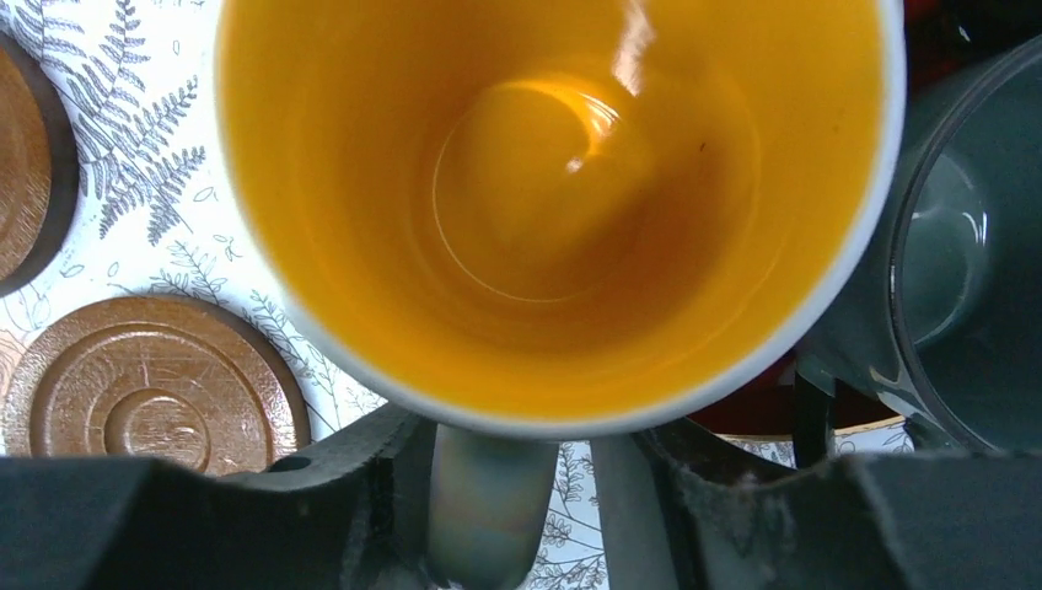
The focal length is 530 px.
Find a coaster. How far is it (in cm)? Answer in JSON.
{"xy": [150, 377], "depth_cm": 19.2}
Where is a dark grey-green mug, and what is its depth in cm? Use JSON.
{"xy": [928, 331], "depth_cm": 17.7}
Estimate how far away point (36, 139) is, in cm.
17.9
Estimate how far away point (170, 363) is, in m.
0.191
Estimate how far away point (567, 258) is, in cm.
14.6
